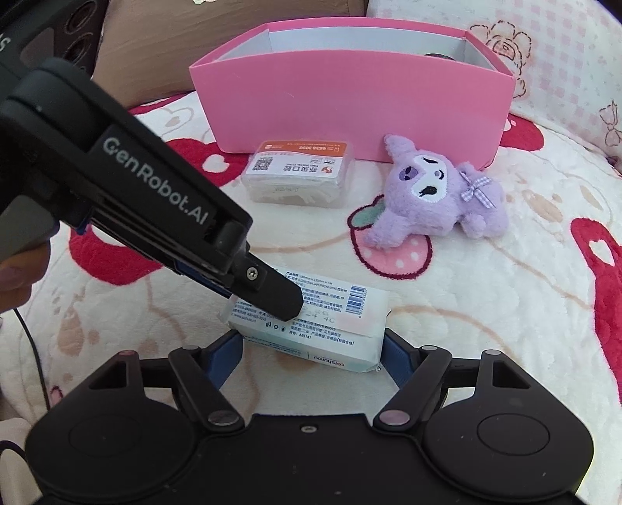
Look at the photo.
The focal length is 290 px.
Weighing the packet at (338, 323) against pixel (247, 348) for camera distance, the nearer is the packet at (338, 323).
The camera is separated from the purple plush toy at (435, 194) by 0.18 m.
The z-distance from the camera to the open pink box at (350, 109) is 0.21 m.
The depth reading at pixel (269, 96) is 0.22 m.
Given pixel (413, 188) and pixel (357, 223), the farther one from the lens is pixel (357, 223).
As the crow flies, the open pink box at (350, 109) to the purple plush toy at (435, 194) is 0.10 m.
